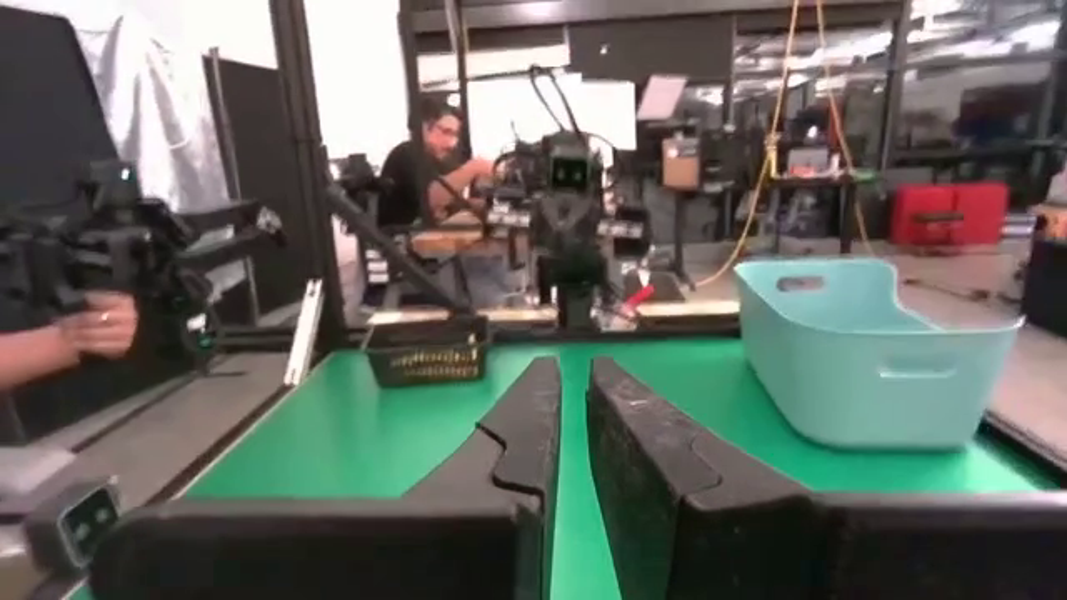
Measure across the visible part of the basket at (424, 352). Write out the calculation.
Actual size ≈ 13.9 cm
Edge pixels: (370, 357), (486, 347)
Size in the image = √((486 - 370)² + (357 - 347)²) = 116 px
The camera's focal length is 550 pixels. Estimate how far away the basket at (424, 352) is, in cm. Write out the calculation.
Depth = focal length · actual size / size in the image = 550 · 13.9 / 116 = 65.9 cm
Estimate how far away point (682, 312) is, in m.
0.809
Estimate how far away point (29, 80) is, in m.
2.093
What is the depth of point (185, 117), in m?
3.021
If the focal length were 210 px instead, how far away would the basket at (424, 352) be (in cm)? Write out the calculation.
Depth = focal length · actual size / size in the image = 210 · 13.9 / 116 = 25.2 cm
